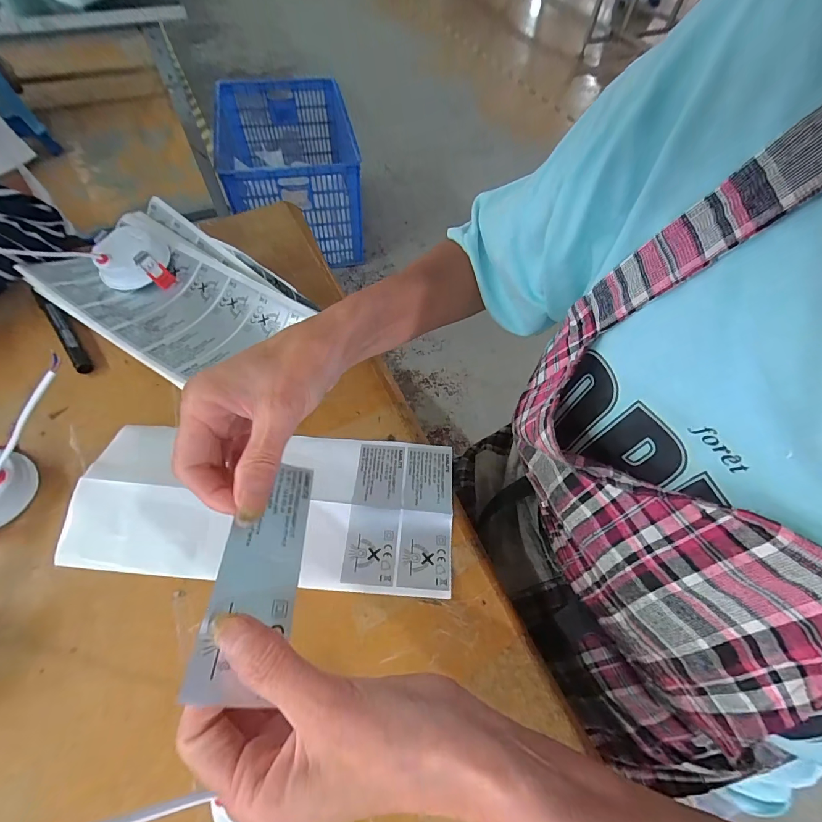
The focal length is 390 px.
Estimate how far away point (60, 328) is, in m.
0.387
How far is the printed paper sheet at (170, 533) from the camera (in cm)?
31.7
